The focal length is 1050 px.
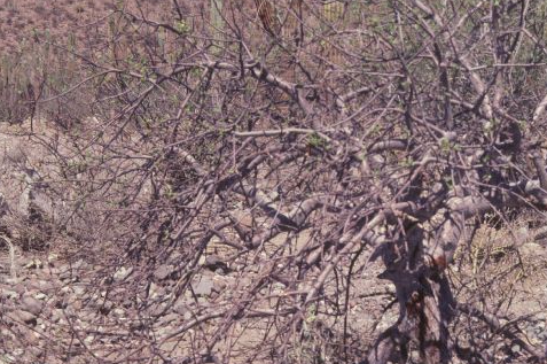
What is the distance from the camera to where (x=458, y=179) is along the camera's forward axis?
16.7ft

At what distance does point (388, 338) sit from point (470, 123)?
4.37 ft

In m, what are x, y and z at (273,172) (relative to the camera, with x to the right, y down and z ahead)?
(0.00, -0.05, 5.69)

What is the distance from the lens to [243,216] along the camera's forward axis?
31.8 ft

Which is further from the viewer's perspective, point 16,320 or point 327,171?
point 16,320

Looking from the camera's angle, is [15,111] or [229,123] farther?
[15,111]

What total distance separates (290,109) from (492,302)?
2.41 m

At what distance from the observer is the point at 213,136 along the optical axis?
578 cm

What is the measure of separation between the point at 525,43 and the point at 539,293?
2.17 m

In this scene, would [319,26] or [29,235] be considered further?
[29,235]

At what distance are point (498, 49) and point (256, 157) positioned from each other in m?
1.47

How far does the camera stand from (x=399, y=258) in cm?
536

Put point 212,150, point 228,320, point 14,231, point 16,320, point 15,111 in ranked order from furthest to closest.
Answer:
point 15,111, point 14,231, point 16,320, point 212,150, point 228,320

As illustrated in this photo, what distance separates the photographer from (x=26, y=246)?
10.2 metres

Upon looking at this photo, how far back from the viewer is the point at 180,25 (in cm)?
533

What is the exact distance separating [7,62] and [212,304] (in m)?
20.3

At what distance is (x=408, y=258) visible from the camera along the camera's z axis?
5353mm

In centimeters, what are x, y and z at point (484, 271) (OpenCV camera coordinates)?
(143, 61, 708)

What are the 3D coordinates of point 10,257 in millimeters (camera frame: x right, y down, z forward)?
(-2122, 611, 8919)

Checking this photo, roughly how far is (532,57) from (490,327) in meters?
2.40

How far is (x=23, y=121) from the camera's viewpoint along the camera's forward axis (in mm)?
20799

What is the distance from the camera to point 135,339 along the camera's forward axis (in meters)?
5.75

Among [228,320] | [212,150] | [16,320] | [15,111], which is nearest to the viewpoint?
[228,320]
